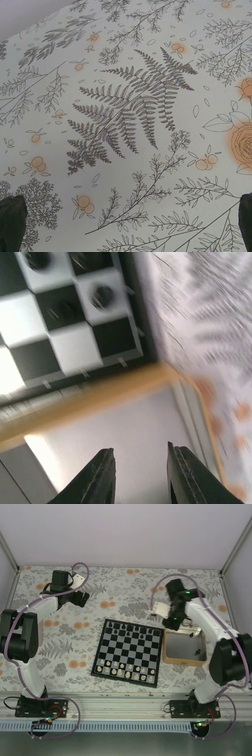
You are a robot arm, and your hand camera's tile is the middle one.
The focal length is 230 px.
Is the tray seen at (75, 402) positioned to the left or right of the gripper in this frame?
Left
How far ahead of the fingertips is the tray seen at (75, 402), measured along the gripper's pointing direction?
7.9cm
